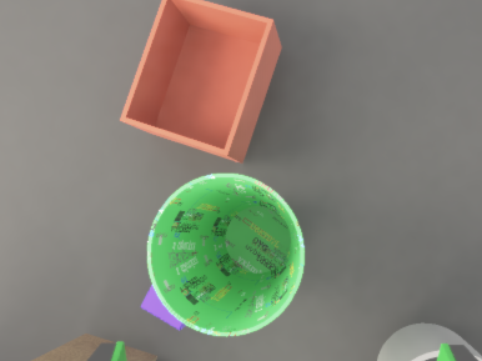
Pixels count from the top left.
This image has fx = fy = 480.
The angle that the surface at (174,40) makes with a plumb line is 0°.
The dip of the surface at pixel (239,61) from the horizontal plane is 0°.
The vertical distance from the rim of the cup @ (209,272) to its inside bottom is 11 cm.
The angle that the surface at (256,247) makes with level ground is 0°.
